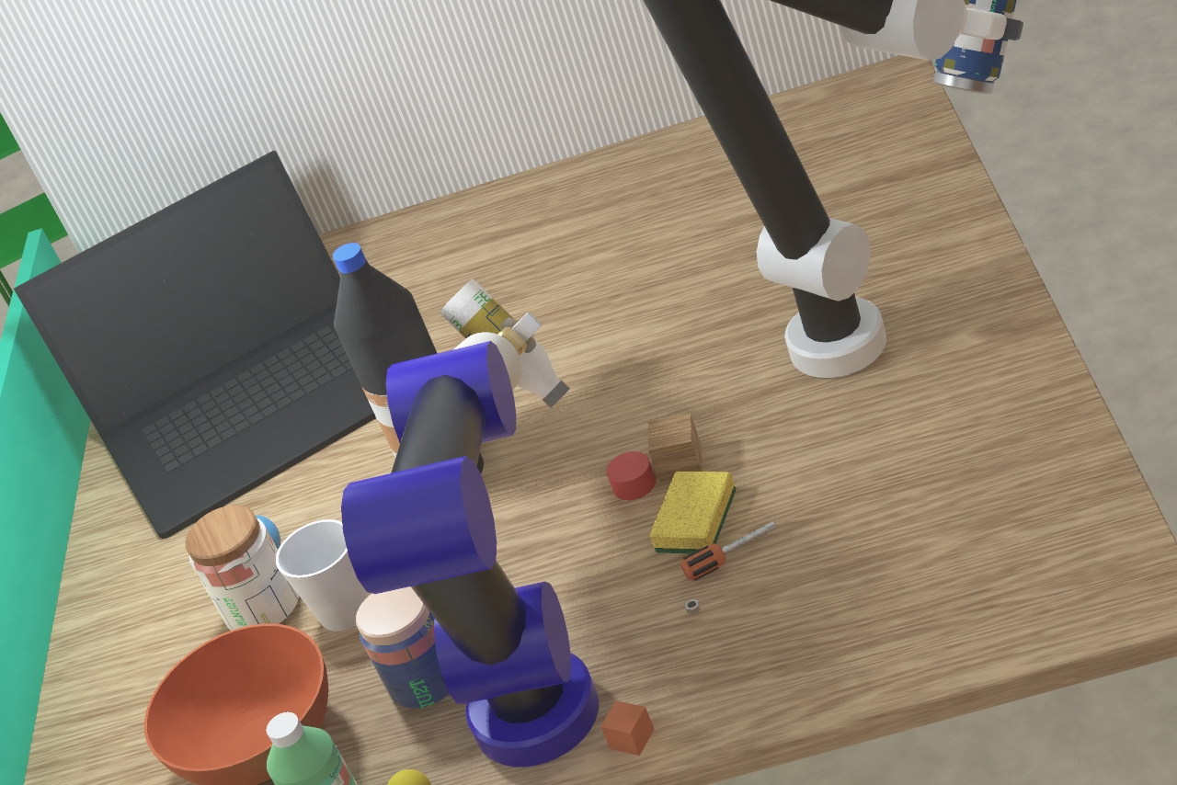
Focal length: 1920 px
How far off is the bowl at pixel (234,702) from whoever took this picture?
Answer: Depth: 1.93 metres.
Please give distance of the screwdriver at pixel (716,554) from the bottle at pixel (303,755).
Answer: The distance is about 0.45 metres.
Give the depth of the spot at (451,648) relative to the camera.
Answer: The depth is 1.72 metres.
